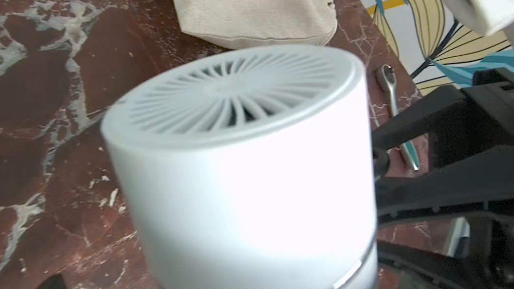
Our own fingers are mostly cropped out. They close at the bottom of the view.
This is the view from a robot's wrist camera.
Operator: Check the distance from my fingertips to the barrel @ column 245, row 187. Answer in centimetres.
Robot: The fingertips are 4.9 cm from the barrel @ column 245, row 187.
